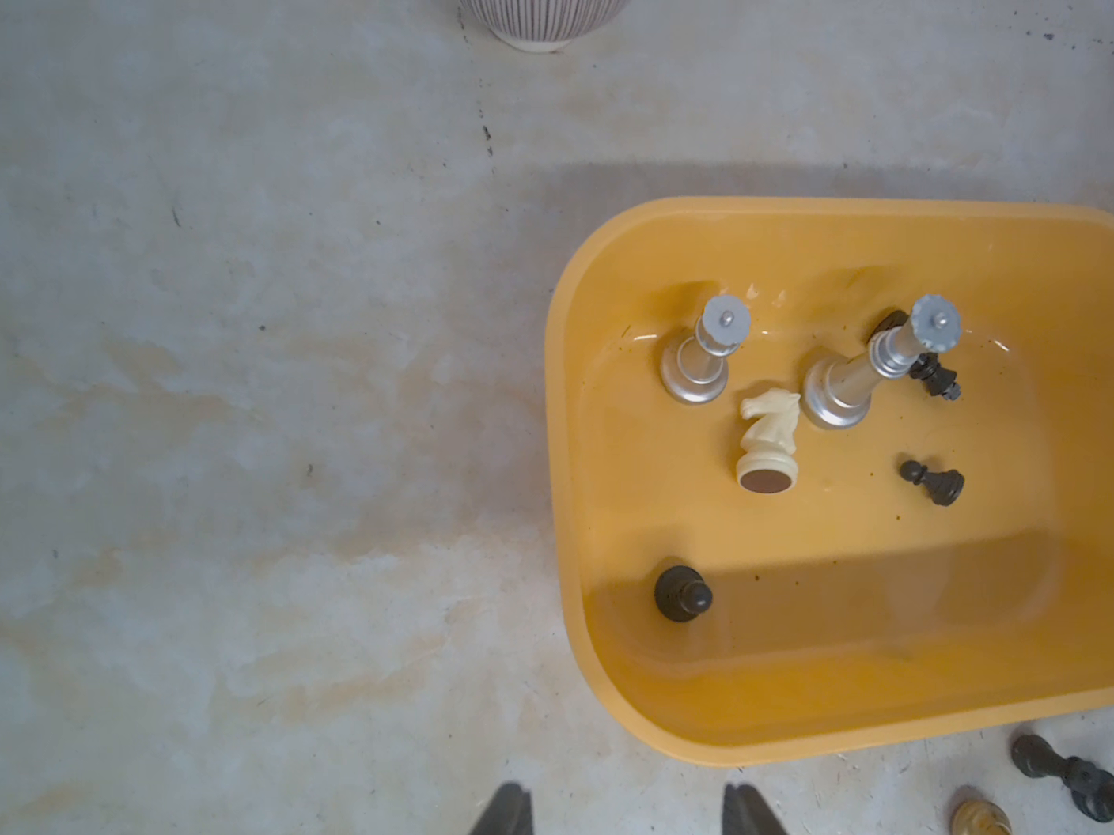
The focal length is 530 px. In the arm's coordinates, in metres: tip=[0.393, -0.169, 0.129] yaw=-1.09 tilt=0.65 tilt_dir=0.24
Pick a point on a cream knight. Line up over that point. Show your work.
Cream knight: pixel (767, 436)
Going straight down, the gripper lands at: (556, 685)
Error right in the image ≈ 0.083 m
Error up in the image ≈ 0.091 m
Image right, in the arm's axes = (cos(yaw), sin(yaw)) = (cos(-1.09), sin(-1.09)) = (0.462, -0.887)
Image up, in the arm's axes = (-sin(yaw), cos(yaw)) = (0.887, 0.462)
Move = error right × image right + error up × image up = 0.083 × (0.462, -0.887) + 0.091 × (0.887, 0.462) = (0.119, -0.032) m
Goal = tip + move = (0.393, -0.169) + (0.119, -0.032) = (0.512, -0.201) m
Distance to move = √(0.119² + (-0.032)²) = 0.123 m
Already lined up (within 0.02 m)? 0.123 ≥ 0.02, so no
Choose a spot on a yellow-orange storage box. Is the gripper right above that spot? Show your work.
Yellow-orange storage box: pixel (903, 212)
Going straight down, the gripper lands at: (556, 685)
Error right in the image ≈ 0.109 m
Error up in the image ≈ 0.152 m
Image right, in the arm's axes = (cos(yaw), sin(yaw)) = (cos(-1.09), sin(-1.09)) = (0.462, -0.887)
Image up, in the arm's axes = (-sin(yaw), cos(yaw)) = (0.887, 0.462)
Move = error right × image right + error up × image up = 0.109 × (0.462, -0.887) + 0.152 × (0.887, 0.462) = (0.185, -0.026) m
Goal = tip + move = (0.393, -0.169) + (0.185, -0.026) = (0.578, -0.195) m
Distance to move = √(0.185² + (-0.026)²) = 0.187 m
Lined up (within 0.02 m)? 0.187 ≥ 0.02, so no
